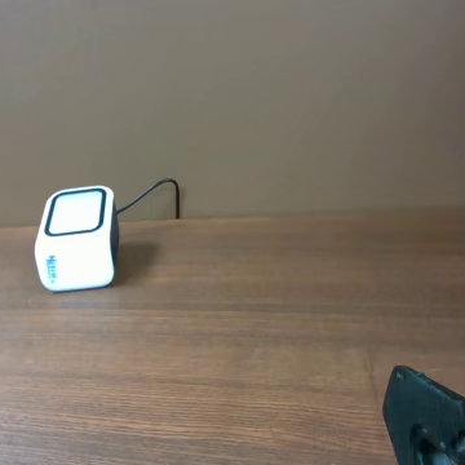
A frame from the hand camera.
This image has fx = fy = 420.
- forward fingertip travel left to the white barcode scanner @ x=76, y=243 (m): 0.358
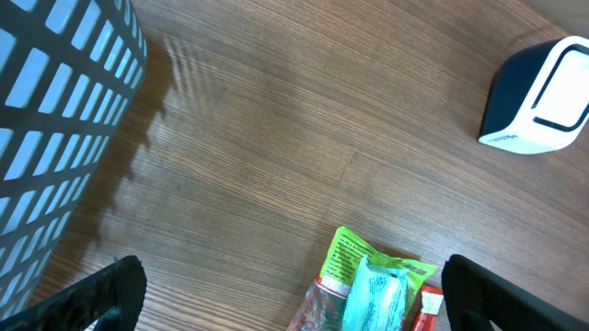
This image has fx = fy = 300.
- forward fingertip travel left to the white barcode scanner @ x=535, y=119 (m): 0.246
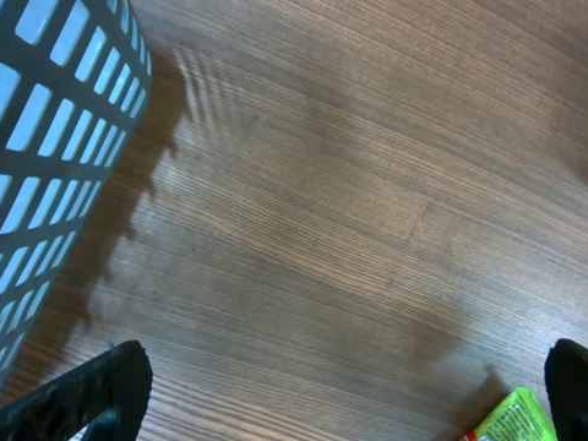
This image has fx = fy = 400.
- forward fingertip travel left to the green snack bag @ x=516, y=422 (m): 0.171
